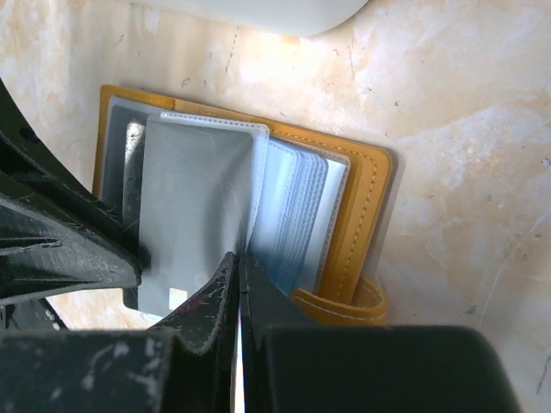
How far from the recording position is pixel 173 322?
0.259 feet

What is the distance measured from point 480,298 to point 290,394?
0.314 ft

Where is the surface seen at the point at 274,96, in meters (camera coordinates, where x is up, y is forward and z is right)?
(0.041, 0.142, -0.001)

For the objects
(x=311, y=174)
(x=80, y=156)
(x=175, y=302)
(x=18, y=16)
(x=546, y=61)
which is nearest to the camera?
(x=546, y=61)

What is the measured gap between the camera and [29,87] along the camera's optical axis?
0.285 meters

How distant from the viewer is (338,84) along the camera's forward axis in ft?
0.411

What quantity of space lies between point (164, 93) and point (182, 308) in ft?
0.415

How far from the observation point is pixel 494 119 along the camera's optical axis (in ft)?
0.329

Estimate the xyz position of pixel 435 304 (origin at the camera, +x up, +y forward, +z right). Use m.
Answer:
(-0.029, 0.116, 0.048)

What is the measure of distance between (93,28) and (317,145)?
171mm

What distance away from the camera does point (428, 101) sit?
0.109 meters

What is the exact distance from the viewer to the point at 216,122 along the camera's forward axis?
0.143 metres

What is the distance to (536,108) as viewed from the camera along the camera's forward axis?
9.5 centimetres

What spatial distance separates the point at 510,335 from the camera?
0.342 ft

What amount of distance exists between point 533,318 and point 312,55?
10.2cm

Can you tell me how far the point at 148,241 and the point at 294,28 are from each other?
0.101m

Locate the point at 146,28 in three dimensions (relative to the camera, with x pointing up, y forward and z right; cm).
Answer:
(8.9, 18.3, -6.5)

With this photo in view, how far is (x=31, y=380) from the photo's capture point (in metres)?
0.029

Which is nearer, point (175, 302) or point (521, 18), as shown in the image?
point (521, 18)

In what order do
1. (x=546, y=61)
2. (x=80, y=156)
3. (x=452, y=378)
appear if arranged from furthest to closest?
(x=80, y=156) → (x=546, y=61) → (x=452, y=378)

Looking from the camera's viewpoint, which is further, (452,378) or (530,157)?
(530,157)

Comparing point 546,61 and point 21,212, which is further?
point 21,212
